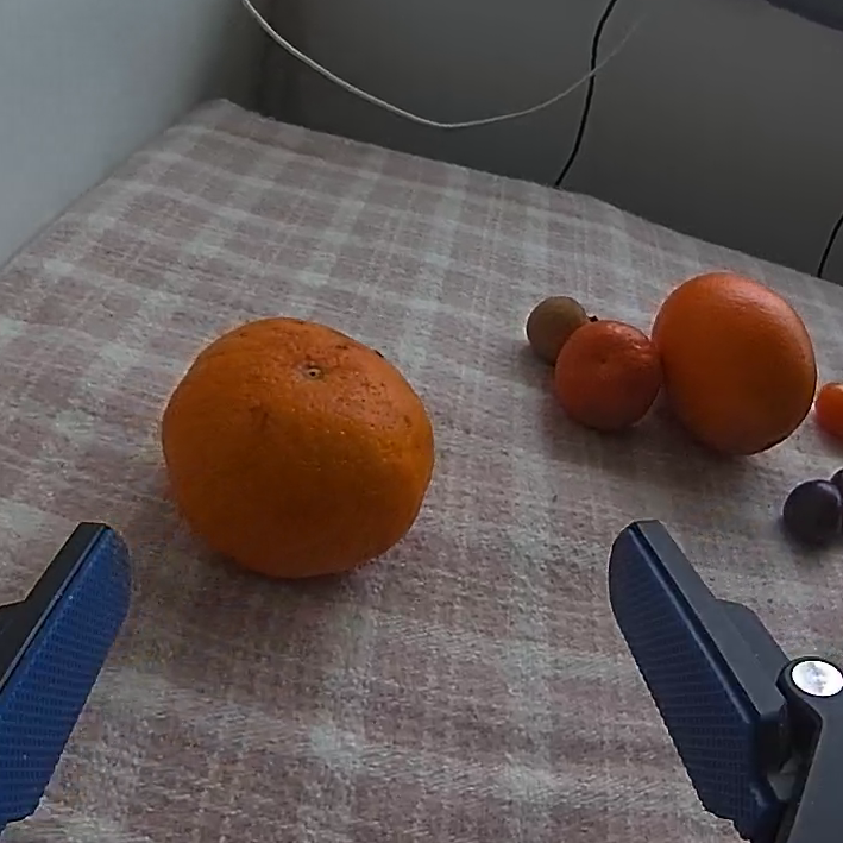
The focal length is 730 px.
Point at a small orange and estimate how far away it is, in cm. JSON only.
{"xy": [608, 378], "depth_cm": 25.7}
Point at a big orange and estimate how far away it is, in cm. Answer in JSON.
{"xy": [297, 444], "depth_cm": 16.7}
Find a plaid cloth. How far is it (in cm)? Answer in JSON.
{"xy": [383, 824], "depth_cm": 13.8}
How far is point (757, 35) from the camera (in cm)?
46.6
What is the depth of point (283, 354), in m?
0.185
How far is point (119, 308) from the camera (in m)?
0.272
